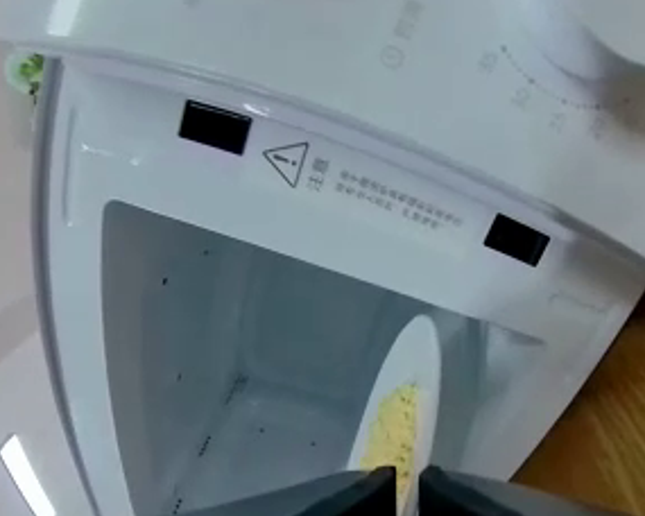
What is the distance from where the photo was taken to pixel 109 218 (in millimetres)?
126

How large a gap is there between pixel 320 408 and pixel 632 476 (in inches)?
15.18

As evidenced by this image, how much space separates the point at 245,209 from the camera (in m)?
0.111

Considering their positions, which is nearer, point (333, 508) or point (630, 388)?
point (333, 508)

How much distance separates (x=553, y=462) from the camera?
13.3cm

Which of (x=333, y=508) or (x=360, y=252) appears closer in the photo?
(x=333, y=508)

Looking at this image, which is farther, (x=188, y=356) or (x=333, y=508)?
(x=188, y=356)

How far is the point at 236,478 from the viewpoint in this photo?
322mm

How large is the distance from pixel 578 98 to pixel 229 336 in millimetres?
404

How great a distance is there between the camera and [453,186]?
0.095 meters

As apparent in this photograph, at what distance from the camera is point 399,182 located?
99 millimetres

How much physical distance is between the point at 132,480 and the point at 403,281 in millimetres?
206

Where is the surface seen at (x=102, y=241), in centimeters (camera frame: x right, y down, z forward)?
(-8.3, -0.8, 12.6)

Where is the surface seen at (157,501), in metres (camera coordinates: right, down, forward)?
(-0.137, 0.178, 0.224)

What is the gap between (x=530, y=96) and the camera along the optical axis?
0.200 feet

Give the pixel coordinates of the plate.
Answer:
(406,392)

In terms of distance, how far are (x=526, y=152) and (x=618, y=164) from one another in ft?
0.081

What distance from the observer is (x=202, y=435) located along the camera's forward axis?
1.118 ft
